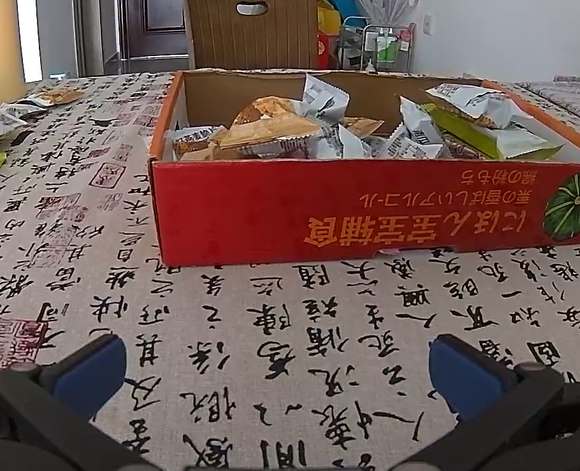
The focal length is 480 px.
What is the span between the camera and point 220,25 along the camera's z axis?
3.871ft

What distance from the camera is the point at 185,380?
0.687 feet

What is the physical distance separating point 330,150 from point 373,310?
109 mm

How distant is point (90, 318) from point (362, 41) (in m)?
2.13

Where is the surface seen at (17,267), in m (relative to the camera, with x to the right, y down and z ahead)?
(-0.175, 0.022, 0.271)

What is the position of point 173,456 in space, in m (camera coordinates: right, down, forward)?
(-0.046, 0.089, 0.174)

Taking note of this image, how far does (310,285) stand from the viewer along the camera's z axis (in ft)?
0.91

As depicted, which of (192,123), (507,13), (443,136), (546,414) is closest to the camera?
(546,414)

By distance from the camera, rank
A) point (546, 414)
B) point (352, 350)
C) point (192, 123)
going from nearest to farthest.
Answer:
point (546, 414), point (352, 350), point (192, 123)

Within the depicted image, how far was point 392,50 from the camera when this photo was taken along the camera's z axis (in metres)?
2.03

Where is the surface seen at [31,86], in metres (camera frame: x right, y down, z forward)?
(-0.428, -0.245, 0.679)

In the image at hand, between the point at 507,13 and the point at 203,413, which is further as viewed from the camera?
the point at 507,13

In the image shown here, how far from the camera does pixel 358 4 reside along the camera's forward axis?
2.56 metres

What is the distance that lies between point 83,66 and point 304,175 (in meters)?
3.72

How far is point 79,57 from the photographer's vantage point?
3.21m

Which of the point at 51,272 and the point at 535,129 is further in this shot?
the point at 535,129

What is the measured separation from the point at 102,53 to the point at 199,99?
12.794 feet

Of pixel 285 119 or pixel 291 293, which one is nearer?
pixel 291 293

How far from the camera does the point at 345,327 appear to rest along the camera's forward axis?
0.807ft

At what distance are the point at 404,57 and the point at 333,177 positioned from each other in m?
2.11

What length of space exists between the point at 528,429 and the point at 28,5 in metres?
2.96

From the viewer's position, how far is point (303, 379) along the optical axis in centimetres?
21.5

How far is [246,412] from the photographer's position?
19.6 cm
